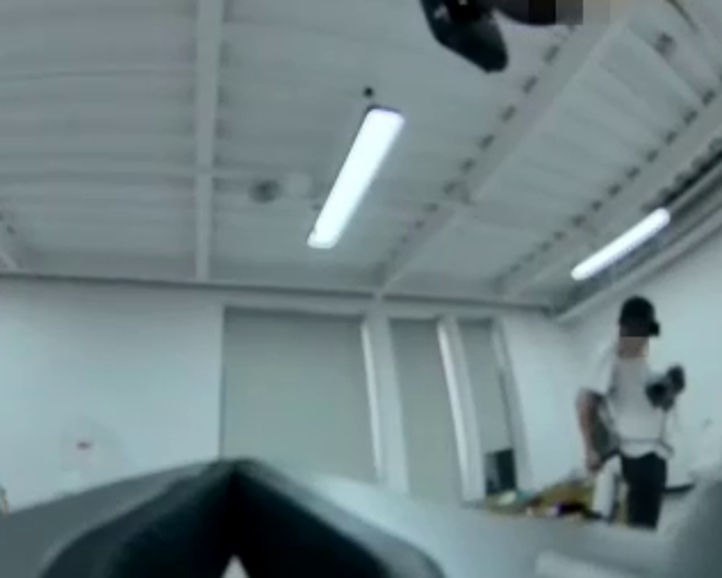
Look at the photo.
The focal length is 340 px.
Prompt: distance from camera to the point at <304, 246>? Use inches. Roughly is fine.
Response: Depth: 121 inches.

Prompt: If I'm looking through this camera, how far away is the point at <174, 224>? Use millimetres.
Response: Roughly 2388 millimetres from the viewpoint.

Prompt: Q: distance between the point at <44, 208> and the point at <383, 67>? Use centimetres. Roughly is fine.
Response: The distance is about 257 centimetres.

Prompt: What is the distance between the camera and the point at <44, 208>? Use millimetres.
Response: Roughly 1812 millimetres from the viewpoint.

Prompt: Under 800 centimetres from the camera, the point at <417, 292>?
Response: Yes.

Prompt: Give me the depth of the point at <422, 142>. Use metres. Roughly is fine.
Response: I'd say 2.22 metres.

